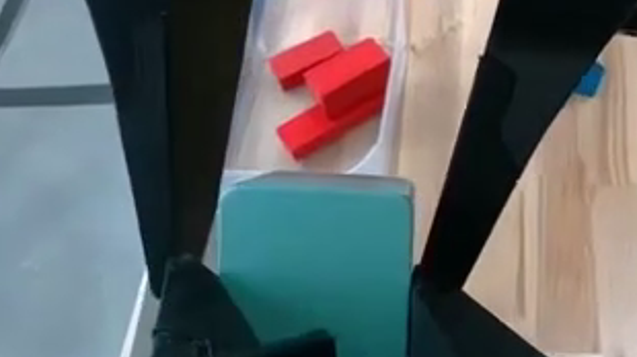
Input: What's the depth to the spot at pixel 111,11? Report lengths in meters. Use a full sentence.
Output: Seen from the camera, the spot at pixel 111,11 lies at a depth of 0.120 m.
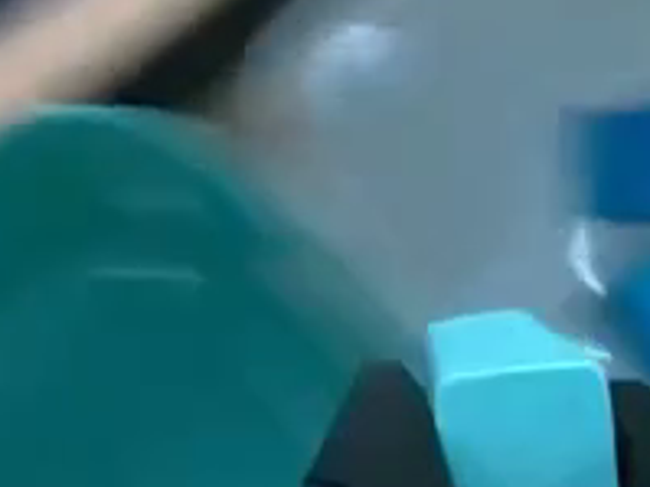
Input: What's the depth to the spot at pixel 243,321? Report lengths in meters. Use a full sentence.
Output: Seen from the camera, the spot at pixel 243,321 lies at a depth of 0.263 m.
